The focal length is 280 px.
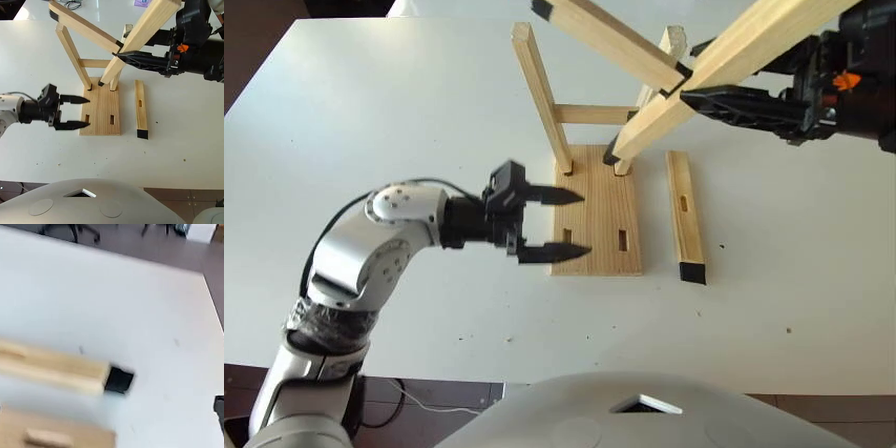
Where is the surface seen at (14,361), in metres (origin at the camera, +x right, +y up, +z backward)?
(-0.097, -0.025, -0.275)

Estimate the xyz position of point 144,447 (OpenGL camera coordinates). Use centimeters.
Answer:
(2.9, -9.9, -24.1)

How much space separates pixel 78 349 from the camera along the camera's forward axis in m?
0.346

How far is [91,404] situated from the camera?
27.1cm

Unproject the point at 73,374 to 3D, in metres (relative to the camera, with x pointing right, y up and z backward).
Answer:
(-0.038, -0.038, -0.276)

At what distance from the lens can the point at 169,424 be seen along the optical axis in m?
0.271

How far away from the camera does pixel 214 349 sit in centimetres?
41.3

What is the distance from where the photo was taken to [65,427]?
214mm

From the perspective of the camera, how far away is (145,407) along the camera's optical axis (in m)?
0.284

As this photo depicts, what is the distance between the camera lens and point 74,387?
11.02 inches

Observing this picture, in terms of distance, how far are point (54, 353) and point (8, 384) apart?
0.187 ft

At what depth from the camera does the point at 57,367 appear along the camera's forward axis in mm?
281

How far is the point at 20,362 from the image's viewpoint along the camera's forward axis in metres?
0.276
